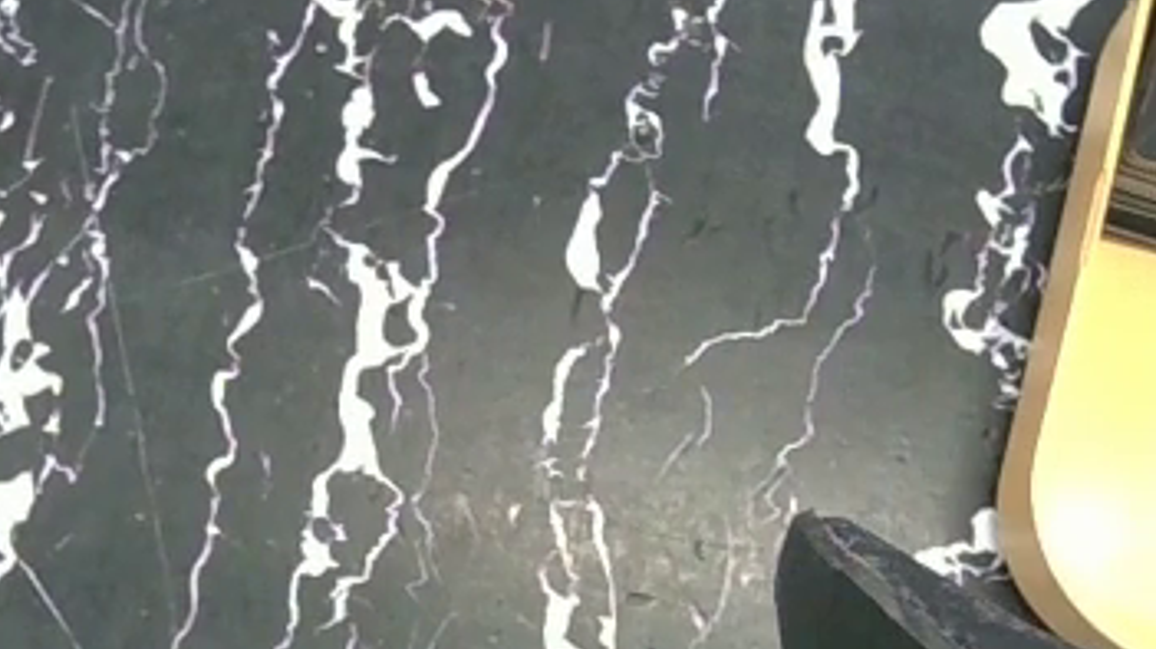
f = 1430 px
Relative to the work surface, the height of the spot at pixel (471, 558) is 0.0in.
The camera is 14.5in above the work surface.
